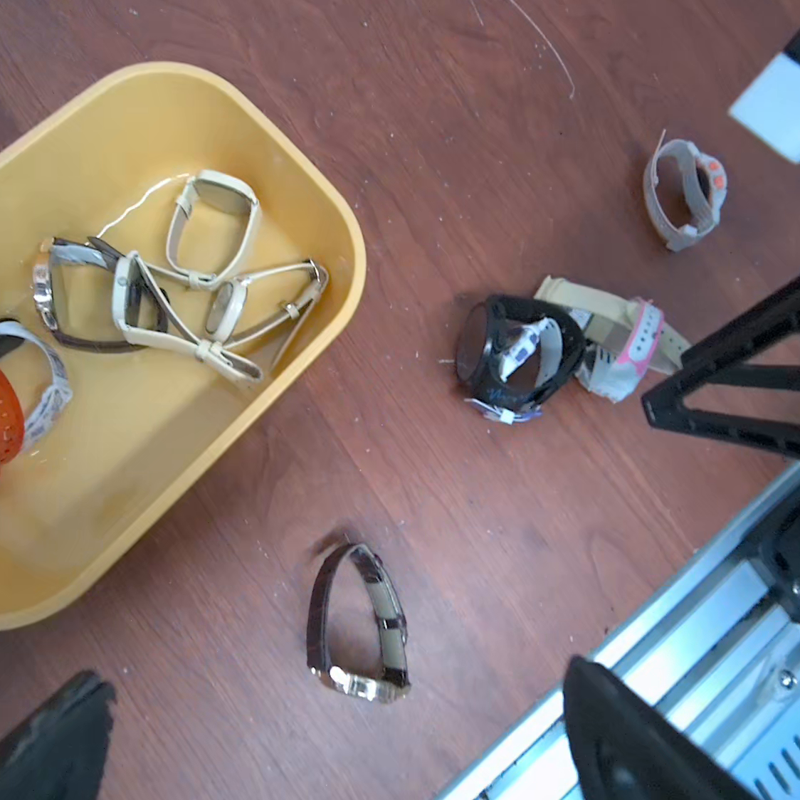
Left or right: where is the storage box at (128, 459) relative to the jaws? left
Does the brown leather watch lie on the left-hand or right-hand side of the gripper? right
Please report the distance between the lens and the storage box. (Unit: inches) 10.4 inches
